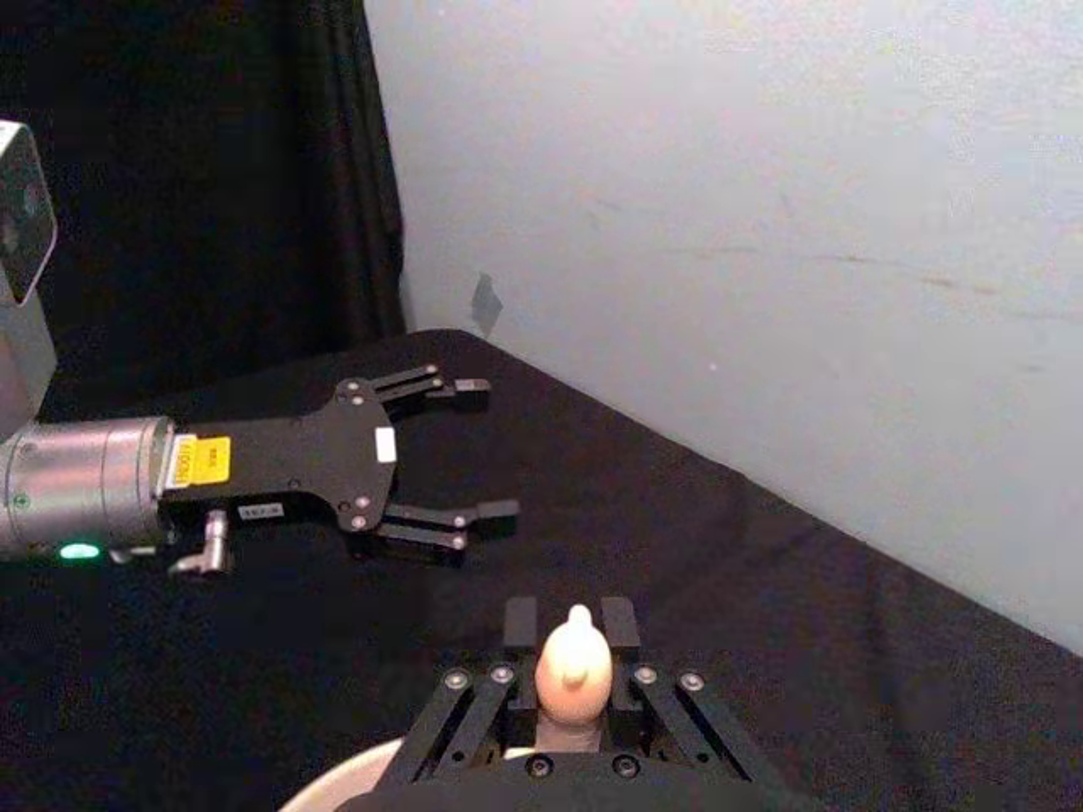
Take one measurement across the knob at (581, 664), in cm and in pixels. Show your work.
True size ≈ 1.4 cm
Opposite edges: (539, 661), (612, 667)
Size in pixels = √((612 - 539)² + (667 - 661)²) = 73 px
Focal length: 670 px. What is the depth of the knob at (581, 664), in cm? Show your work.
Distance = focal length · true size / size in pixels = 670 · 1.4 / 73 = 12.8 cm
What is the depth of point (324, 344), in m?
0.947
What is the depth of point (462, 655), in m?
0.362
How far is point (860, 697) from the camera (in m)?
0.325
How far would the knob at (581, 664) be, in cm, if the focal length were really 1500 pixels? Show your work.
Distance = focal length · true size / size in pixels = 1500 · 1.4 / 73 = 28.8 cm
